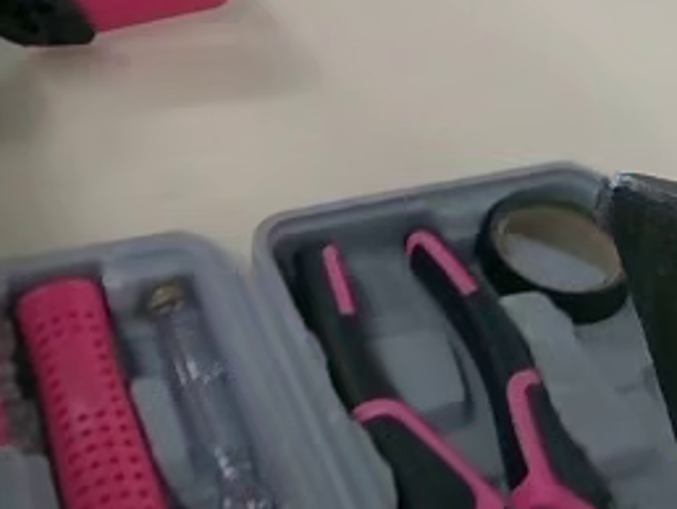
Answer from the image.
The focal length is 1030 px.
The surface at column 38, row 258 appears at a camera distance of 27cm.
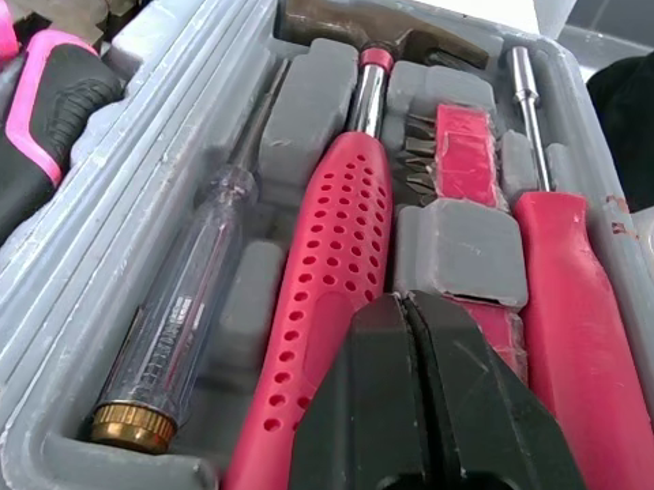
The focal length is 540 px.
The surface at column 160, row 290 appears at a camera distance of 10cm.
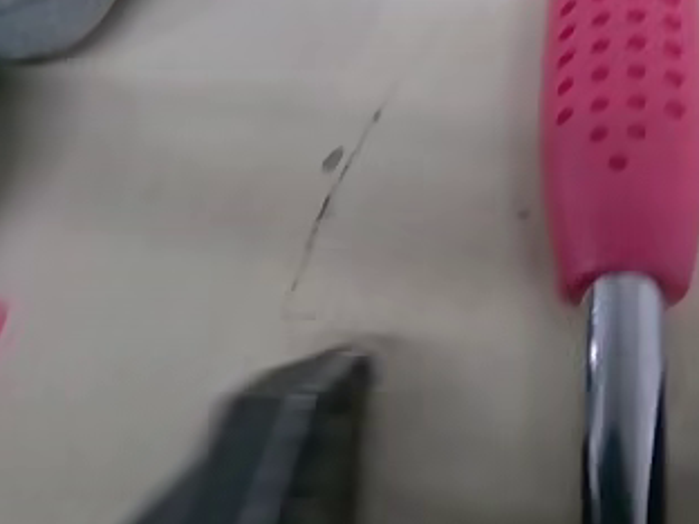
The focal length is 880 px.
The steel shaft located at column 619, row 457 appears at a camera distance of 9cm.
